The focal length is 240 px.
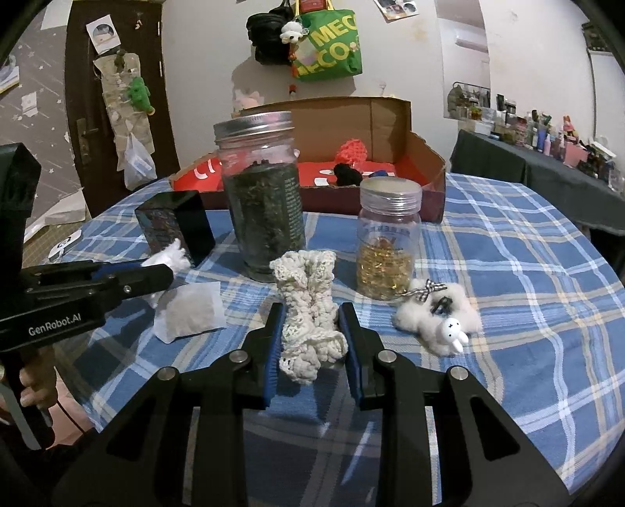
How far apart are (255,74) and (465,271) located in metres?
1.445

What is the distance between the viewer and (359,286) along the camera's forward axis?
0.174 metres

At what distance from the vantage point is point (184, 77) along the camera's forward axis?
114.4 cm

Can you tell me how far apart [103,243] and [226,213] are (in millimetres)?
236

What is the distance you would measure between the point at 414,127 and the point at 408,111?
0.894 metres

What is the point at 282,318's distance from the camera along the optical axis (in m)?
0.109

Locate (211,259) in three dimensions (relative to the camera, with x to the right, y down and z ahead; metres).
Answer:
(-0.099, 0.011, 0.227)

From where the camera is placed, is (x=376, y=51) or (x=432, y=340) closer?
(x=432, y=340)

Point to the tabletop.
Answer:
[527,312]

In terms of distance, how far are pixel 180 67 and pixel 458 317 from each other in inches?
73.81

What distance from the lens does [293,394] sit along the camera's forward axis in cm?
11.2

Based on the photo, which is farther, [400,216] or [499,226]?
[499,226]

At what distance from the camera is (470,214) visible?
263mm

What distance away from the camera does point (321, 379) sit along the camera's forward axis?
0.119 metres

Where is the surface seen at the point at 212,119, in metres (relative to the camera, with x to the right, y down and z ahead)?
(-0.634, -0.835, 1.304)

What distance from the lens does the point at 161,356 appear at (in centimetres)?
13.1

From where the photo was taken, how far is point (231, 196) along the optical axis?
6.39 inches

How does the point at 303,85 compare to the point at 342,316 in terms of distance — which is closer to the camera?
the point at 342,316
